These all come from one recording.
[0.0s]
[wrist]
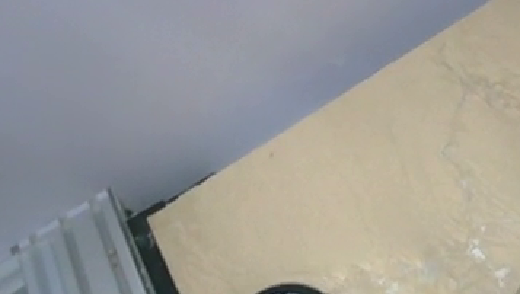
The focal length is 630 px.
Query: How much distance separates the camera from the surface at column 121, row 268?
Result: around 52.7 centimetres
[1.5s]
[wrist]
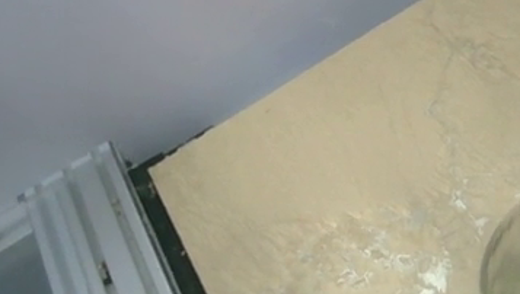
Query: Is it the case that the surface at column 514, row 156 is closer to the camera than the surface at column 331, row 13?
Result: yes
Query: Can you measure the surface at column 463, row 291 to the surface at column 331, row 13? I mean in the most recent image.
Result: around 29.6 centimetres
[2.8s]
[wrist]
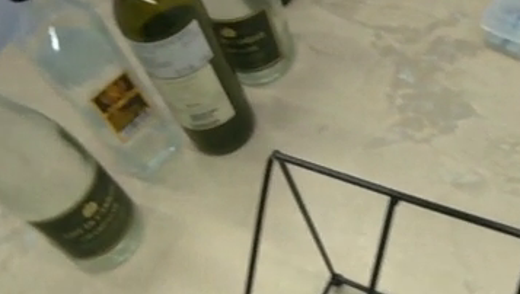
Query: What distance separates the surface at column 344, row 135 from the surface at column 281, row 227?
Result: around 11.8 centimetres
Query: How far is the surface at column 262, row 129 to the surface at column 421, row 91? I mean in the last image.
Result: around 17.5 centimetres
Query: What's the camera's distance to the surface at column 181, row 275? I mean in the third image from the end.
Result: around 50.4 centimetres
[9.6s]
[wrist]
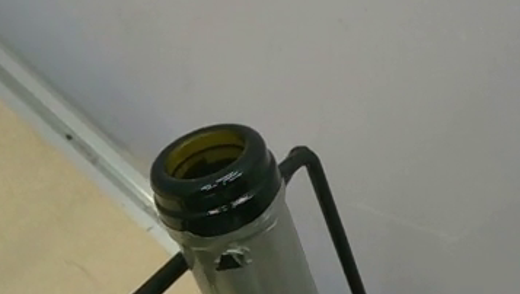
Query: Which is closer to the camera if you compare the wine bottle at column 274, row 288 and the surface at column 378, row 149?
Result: the wine bottle at column 274, row 288
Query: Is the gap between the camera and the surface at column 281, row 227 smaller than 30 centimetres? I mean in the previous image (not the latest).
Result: no
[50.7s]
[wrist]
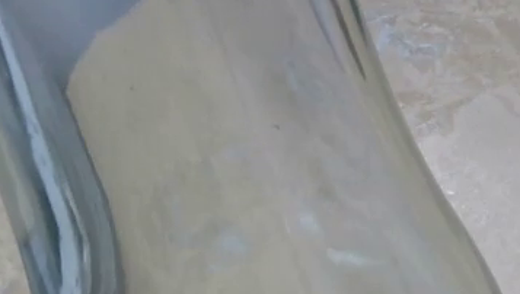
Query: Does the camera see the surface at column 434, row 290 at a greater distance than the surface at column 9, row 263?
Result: no
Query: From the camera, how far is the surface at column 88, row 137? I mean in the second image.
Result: around 58.7 centimetres
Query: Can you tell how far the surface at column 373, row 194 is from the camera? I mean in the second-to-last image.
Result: around 33.9 centimetres
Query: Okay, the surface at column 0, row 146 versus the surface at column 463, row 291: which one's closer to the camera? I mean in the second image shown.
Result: the surface at column 463, row 291
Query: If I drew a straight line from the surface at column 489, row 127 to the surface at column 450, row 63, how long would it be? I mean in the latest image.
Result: around 5.7 centimetres
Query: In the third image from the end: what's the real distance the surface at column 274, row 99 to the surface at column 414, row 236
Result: around 23.0 centimetres
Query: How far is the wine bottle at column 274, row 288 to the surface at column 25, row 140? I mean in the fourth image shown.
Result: around 30.0 centimetres
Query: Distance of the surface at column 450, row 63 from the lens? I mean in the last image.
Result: around 42.8 centimetres
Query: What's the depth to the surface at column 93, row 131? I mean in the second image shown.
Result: around 58.5 centimetres
